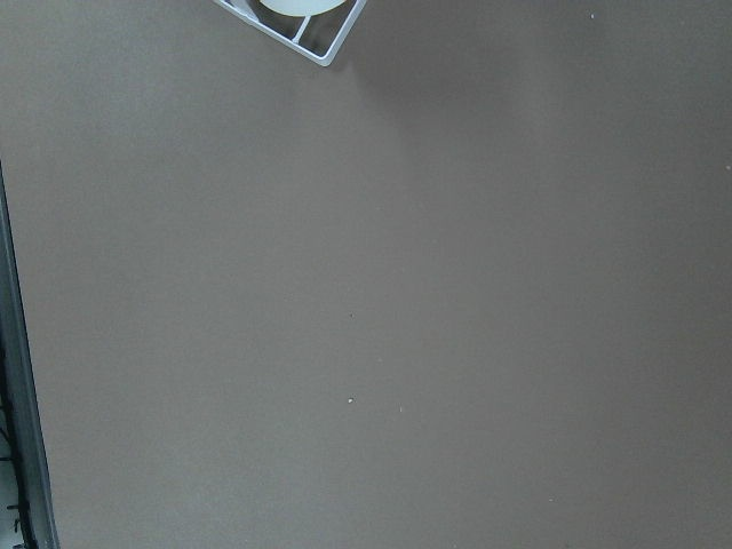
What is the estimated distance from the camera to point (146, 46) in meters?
0.40

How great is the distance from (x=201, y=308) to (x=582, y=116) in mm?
308

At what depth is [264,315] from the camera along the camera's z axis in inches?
15.63

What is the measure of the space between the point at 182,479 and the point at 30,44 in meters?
0.36

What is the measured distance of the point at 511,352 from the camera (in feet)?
1.25

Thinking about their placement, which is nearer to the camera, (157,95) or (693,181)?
(693,181)

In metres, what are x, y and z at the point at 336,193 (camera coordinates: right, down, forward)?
(-0.022, -0.061, 0.389)

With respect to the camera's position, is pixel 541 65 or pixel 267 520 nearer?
pixel 541 65

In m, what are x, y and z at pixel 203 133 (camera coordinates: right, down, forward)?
(-0.122, -0.108, 0.398)

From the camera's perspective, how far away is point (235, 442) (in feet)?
1.32

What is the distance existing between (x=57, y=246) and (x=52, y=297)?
1.59 inches

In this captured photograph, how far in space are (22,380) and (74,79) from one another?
9.37 inches

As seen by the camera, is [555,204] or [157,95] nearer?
[555,204]

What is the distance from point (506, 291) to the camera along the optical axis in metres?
0.38

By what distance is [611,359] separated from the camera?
0.37 meters

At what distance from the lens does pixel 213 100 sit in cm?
39.6

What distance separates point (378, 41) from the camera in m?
0.38

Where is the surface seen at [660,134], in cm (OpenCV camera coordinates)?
(20.2, -9.9, 36.5)

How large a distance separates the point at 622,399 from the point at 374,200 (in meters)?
0.22

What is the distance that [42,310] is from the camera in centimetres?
41.5

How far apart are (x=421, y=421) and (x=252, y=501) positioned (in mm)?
143
